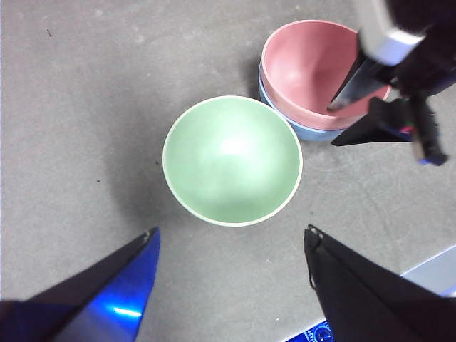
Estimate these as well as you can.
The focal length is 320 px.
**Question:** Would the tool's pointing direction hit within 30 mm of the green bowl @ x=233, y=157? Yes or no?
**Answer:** No

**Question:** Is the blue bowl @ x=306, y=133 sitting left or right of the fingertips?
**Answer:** right

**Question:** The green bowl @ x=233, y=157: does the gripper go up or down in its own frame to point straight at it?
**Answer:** Down

